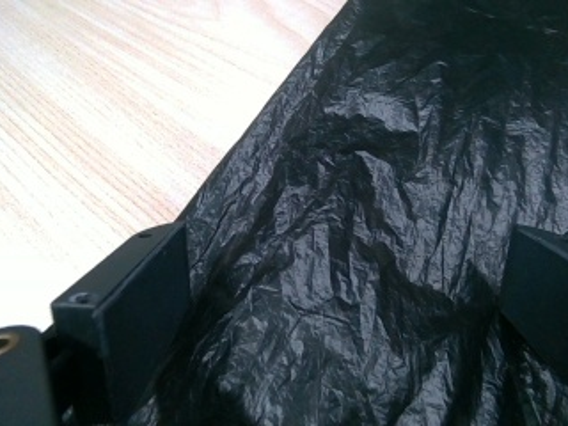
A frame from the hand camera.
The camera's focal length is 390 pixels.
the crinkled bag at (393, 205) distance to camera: 11.3 cm.
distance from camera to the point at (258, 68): 14.5 cm.
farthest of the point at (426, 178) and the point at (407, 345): The point at (426, 178).
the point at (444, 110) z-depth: 12.9 cm.
